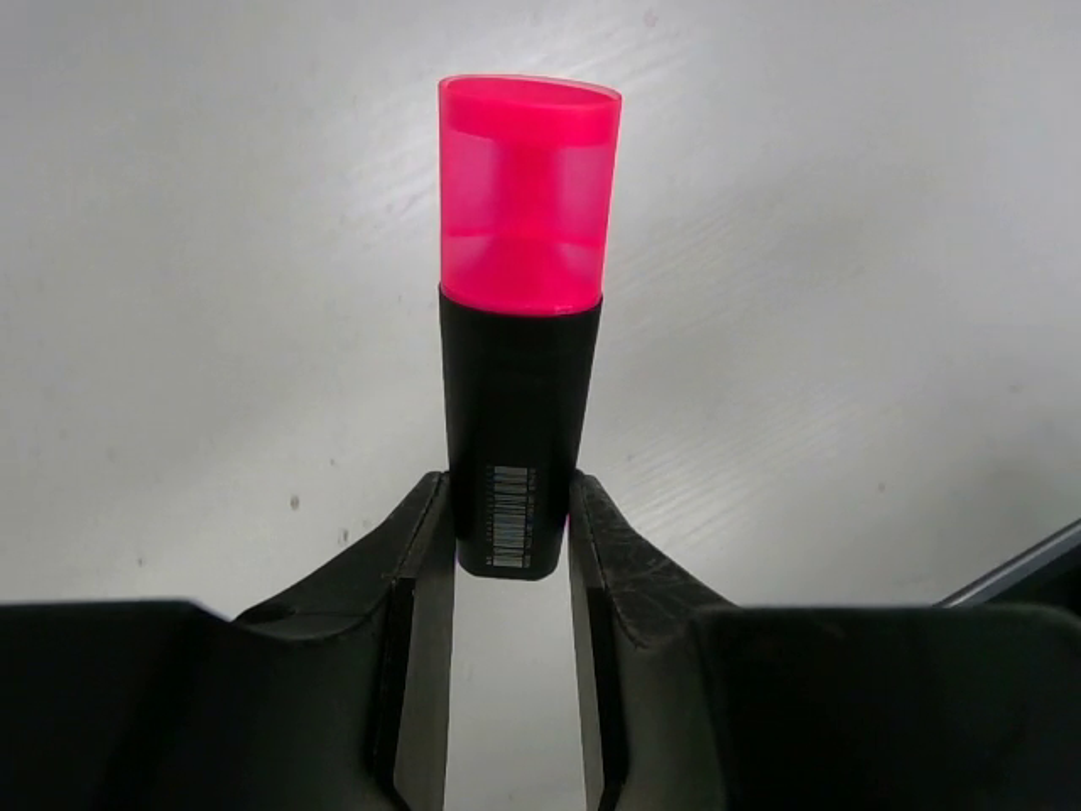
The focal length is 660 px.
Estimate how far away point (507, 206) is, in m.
0.094
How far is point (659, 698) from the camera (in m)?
0.050
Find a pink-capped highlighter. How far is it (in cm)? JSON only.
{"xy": [527, 144], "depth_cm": 8.9}
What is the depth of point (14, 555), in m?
0.278
